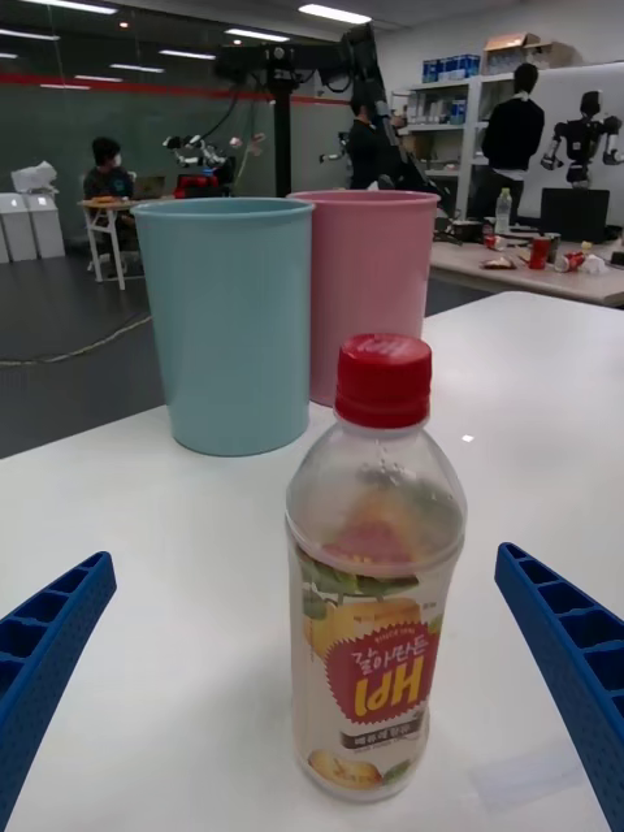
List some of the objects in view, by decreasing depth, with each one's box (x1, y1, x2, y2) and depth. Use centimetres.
white shelf: [399, 124, 464, 135], 737.7 cm
white shelf: [410, 78, 469, 92], 688.6 cm
white shelf: [481, 73, 514, 83], 639.3 cm
cardboard box: [481, 32, 540, 75], 626.7 cm
cardboard box: [524, 40, 577, 69], 587.1 cm
white trash bin: [23, 194, 65, 259], 564.9 cm
laptop: [133, 176, 165, 200], 474.1 cm
humanoid robot: [541, 91, 624, 188], 449.6 cm
plastic bottle: [495, 187, 512, 234], 244.2 cm
laptop: [540, 187, 610, 243], 215.6 cm
red can: [555, 251, 586, 273], 166.8 cm
red can: [529, 237, 551, 270], 166.7 cm
pink plastic bin: [291, 191, 438, 406], 49.7 cm
teal plastic bin: [134, 198, 313, 456], 41.6 cm
plastic bottle: [286, 334, 465, 801], 16.7 cm

